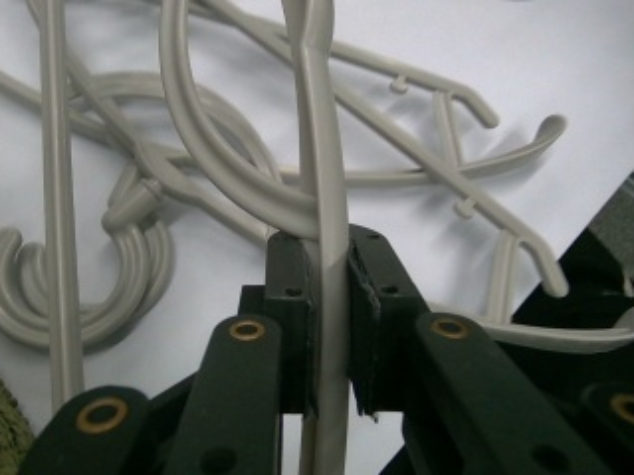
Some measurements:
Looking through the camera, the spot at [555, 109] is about 29 centimeters away.
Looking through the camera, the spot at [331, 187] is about 10 centimeters away.
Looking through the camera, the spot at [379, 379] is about 8 centimeters away.
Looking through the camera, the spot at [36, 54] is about 23 centimeters away.
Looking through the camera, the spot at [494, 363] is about 7 centimeters away.
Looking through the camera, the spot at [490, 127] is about 25 centimeters away.
